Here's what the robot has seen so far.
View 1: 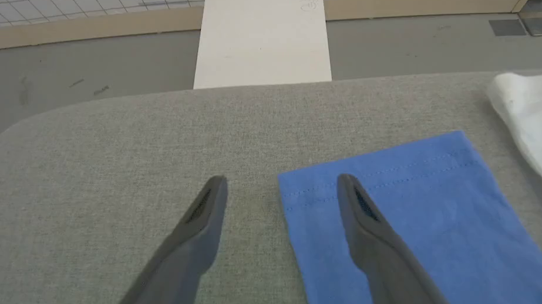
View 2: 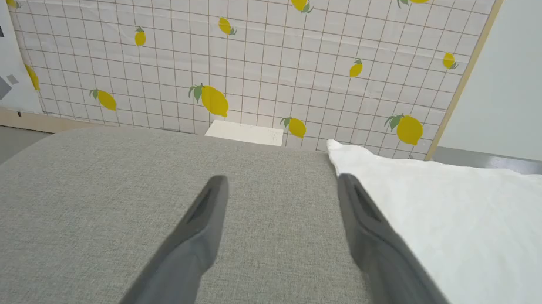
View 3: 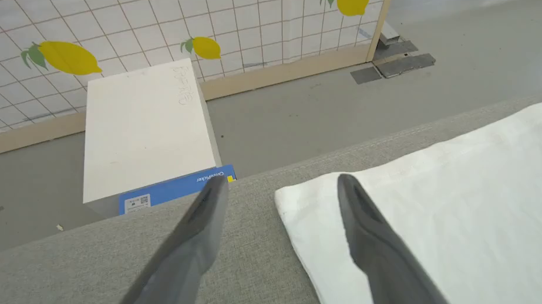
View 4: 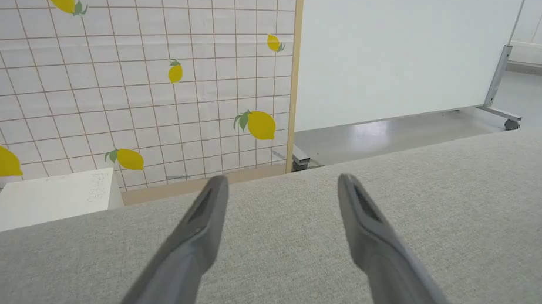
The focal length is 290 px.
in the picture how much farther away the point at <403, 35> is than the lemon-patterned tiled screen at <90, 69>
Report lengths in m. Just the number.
0.48
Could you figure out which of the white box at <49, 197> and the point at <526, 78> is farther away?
point at <526, 78>
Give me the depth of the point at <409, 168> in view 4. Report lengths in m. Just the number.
0.31
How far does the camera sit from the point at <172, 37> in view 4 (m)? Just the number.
0.62
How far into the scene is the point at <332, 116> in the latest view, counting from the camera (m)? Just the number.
1.11
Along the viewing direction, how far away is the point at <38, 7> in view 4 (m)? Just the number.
0.51
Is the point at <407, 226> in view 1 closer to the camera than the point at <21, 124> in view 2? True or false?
true
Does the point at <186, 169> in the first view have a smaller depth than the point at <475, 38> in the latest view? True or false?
true
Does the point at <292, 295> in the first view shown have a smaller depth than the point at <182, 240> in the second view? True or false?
false
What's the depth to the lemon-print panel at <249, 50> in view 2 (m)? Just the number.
0.80
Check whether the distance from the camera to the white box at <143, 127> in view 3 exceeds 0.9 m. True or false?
false
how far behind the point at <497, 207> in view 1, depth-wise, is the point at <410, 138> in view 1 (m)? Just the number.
0.03
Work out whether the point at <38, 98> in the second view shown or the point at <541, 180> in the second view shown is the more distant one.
point at <38, 98> in the second view shown
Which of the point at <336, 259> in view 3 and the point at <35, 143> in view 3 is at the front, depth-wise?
point at <336, 259> in view 3
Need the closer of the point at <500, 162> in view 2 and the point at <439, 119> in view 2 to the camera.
point at <439, 119> in view 2
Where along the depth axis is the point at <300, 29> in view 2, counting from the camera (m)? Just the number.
0.76
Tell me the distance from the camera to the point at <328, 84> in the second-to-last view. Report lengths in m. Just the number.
0.79
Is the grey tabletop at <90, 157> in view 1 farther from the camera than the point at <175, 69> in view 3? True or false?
false
